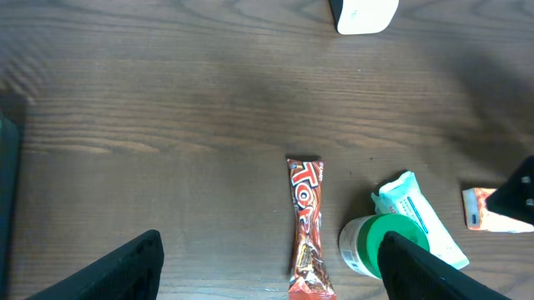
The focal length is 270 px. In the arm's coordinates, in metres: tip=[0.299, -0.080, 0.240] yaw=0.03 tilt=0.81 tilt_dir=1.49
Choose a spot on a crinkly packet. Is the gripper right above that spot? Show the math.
Crinkly packet: at (310, 286)
Where the gripper would land: (244, 246)
Error right in the picture ≈ 0.072 m
Error up in the picture ≈ -0.040 m
Picture right, in the arm's axes = (cos(yaw), sin(yaw)) = (cos(0.03), sin(0.03)) = (1.000, 0.030)
Picture up, in the arm's axes = (-sin(yaw), cos(yaw)) = (-0.030, 1.000)
Move = error right * picture right + error up * picture up = 0.072 * (1.000, 0.030) + (-0.040) * (-0.030, 1.000) = (0.073, -0.038) m
Target = tip + move = (0.299, -0.080) + (0.073, -0.038) = (0.372, -0.118) m
Length of the move = sqrt(0.073^2 + (-0.038)^2) = 0.082 m
Lined up (within 0.02 m)? 0.082 >= 0.02, so no
